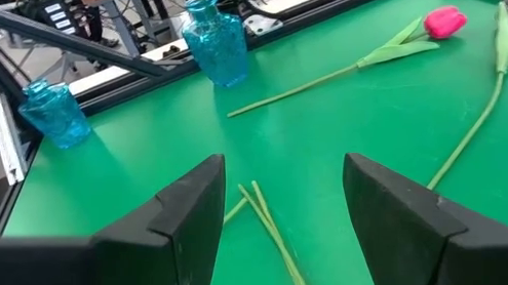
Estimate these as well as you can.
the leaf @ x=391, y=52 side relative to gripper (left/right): Right.
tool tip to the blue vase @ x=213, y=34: 36.6 centimetres.
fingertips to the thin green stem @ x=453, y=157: 24.1 centimetres.
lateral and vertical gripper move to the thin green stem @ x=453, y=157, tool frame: 16.4 centimetres right / 8.0 centimetres down.
